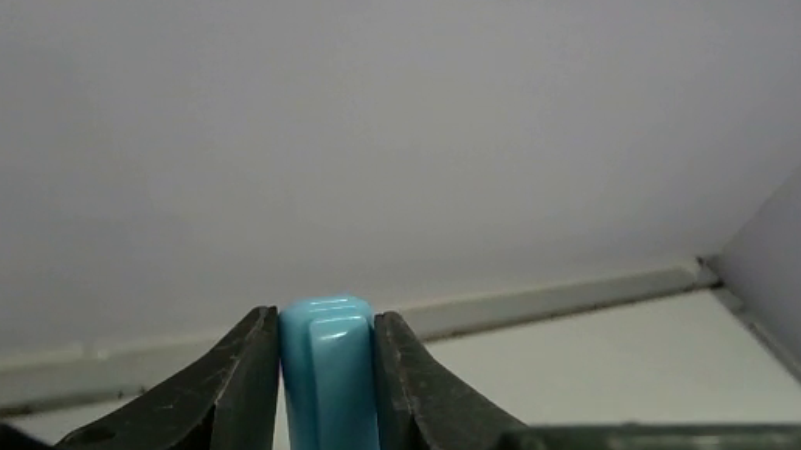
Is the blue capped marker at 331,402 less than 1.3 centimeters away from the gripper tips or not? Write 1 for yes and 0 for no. 0
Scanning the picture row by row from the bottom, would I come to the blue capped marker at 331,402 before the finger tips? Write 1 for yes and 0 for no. 1
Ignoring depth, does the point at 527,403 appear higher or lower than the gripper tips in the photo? lower
